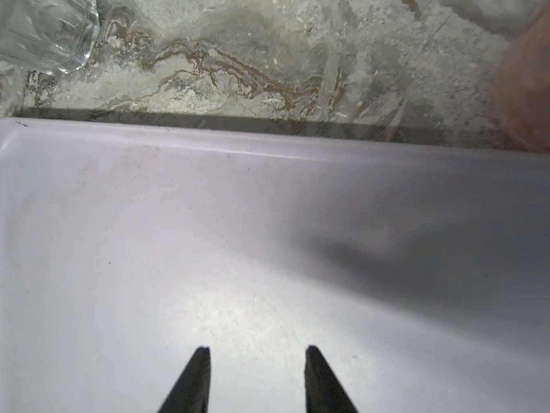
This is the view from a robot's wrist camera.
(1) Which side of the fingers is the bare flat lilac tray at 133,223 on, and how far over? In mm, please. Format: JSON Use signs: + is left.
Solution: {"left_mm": 84}
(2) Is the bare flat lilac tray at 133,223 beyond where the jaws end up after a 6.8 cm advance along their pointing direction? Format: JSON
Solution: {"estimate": true}
